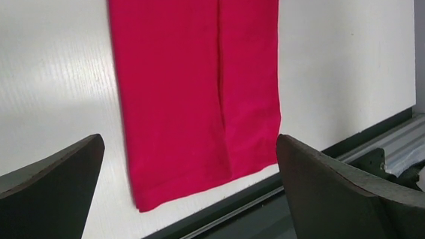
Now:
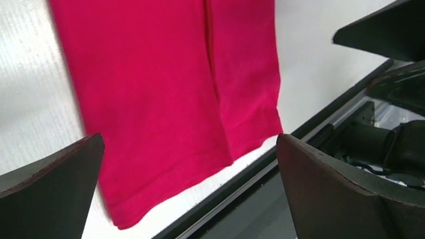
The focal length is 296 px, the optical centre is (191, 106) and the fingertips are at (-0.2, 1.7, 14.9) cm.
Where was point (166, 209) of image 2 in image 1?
[178, 208]
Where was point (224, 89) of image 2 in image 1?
[230, 120]
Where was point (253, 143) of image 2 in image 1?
[254, 167]
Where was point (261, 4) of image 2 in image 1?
[265, 57]
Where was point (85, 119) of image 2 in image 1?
[126, 127]
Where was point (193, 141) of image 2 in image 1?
[201, 156]
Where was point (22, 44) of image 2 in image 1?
[94, 76]
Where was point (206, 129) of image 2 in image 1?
[213, 148]
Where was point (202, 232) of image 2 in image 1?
[206, 234]
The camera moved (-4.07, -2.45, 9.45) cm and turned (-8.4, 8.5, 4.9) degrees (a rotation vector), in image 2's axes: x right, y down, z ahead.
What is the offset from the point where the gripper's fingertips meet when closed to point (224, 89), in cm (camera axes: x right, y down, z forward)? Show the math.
Match in image 1: (230, 120)
Lens distortion: small
Corrected for the turn = (230, 120) rotated by (8.4, -8.5, -4.9) degrees = (185, 75)
Shift in x = 185 - 224 = -39 px
Pixels from centre = 185 - 191 = -6 px
Depth = (focal length × move right - pixels from centre × move ahead) / shift = (296 × (-4.07) - (-6) × 9.45) / (-39) = (-1204.72 - (-56.7)) / (-39) = -1148.02 / (-39) = 29.4 cm
Right of the camera = (x - centre x) × depth / focal length = (224 - 191) × 29.4 / 296 = 3.3 cm
Down from the camera = (y - centre y) × depth / focal length = (89 - 106) × 29.4 / 296 = -1.7 cm
Offset = (right, down, depth) - fingertips = (3.3, -1.7, 29.4) - (-0.2, 1.7, 14.9) = (3.5, -3.4, 14.5) cm
Would the fingertips close on that exact spot? no
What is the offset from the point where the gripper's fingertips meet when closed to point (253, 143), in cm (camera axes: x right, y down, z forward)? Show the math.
Match in image 1: (254, 167)
Lens distortion: small
Corrected for the turn = (254, 167) rotated by (8.4, -8.5, -4.9) degrees = (211, 118)
Shift in x = 211 - 253 = -42 px
Pixels from centre = 211 - 191 = 20 px
Depth = (focal length × move right - pixels from centre × move ahead) / shift = (296 × (-4.07) - 20 × 9.45) / (-42) = (-1204.72 - 189) / (-42) = -1393.72 / (-42) = 33.2 cm
Right of the camera = (x - centre x) × depth / focal length = (253 - 191) × 33.2 / 296 = 7.0 cm
Down from the camera = (y - centre y) × depth / focal length = (143 - 106) × 33.2 / 296 = 4.2 cm
Offset = (right, down, depth) - fingertips = (7.0, 4.2, 33.2) - (-0.2, 1.7, 14.9) = (7.2, 2.5, 18.3) cm
Would the fingertips close on that exact spot? no
